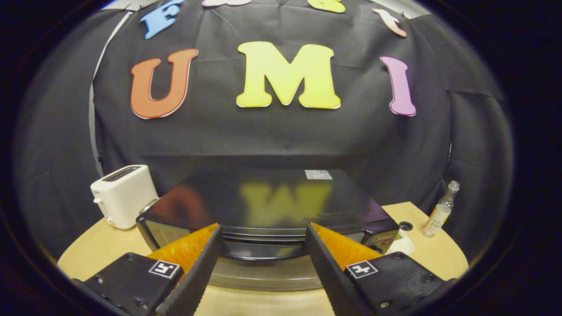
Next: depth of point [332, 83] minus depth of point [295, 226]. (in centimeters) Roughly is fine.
Roughly 37 centimetres
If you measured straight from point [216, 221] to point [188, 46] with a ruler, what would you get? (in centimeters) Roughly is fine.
Roughly 70 centimetres
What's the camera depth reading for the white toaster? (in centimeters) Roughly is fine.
Roughly 29 centimetres
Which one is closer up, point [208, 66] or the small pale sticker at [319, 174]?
The small pale sticker at [319, 174]
